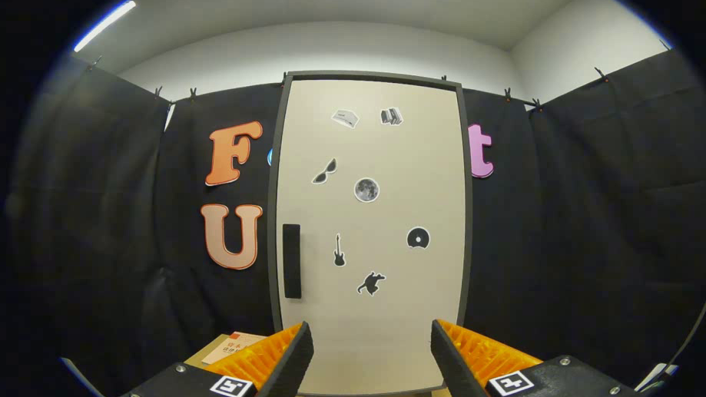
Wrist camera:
> Identify whichever of the cardboard box at 231,345 and the black vertical handle at 292,262 lies farther from the camera.
Farther: the cardboard box
> Depth of the point at 477,206 from the viewer in cm?
88 centimetres or so.
> Depth to the point at 450,198, please. I need it in cm.
Roughly 43 centimetres from the viewpoint.
> Give the depth of the tall shoe cabinet at 370,158 relative to the camera. I need it in cm.
The camera is 44 centimetres from the tall shoe cabinet at 370,158.
> What's the camera depth reading for the point at 239,381 in cm?
The camera is 6 centimetres from the point at 239,381.
> The point at 502,104 — depth in cm?
About 94 centimetres.
